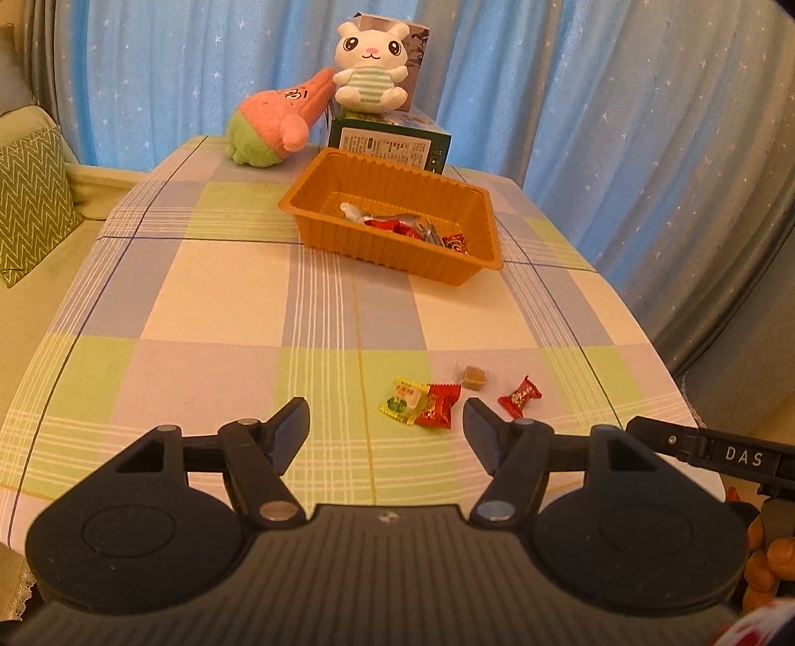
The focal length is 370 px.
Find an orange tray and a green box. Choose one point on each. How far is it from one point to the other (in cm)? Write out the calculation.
Orange tray: pixel (379, 187), depth ≈ 56.7 cm
Green box: pixel (410, 137), depth ≈ 56.7 cm
Offset across the image ≈ 10.4 cm
Depth offset = 56.7 − 56.7 = 0.0 cm
Straight-line distance = √(offset across the image² + depth offset²) = √(10.4² + 0.0²) = 10.4 cm
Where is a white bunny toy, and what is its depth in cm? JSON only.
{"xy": [371, 57], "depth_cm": 50.1}
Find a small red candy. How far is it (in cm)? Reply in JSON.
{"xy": [512, 402], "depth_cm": 34.5}
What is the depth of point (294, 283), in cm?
41.2
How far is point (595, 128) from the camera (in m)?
0.789
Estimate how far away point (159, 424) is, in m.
0.253
